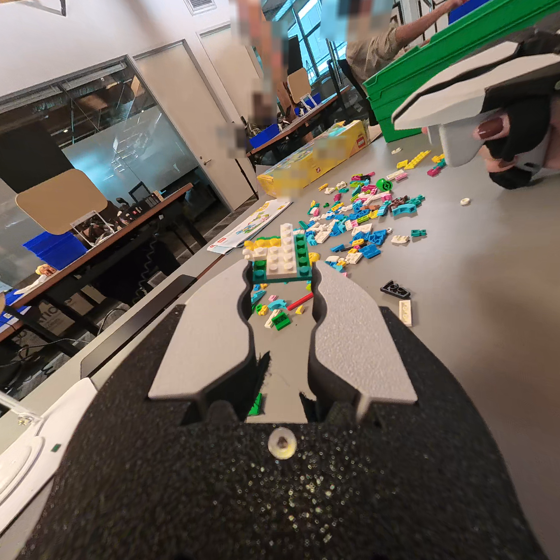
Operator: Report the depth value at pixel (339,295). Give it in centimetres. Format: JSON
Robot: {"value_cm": 9.9}
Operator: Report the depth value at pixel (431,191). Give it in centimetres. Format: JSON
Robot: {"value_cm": 30.1}
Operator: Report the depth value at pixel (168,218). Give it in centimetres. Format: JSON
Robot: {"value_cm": 161.9}
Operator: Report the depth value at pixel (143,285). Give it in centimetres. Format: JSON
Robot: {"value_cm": 155.1}
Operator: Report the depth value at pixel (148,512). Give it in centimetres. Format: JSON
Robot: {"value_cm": 4.1}
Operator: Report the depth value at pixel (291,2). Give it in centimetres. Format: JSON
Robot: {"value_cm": 432.1}
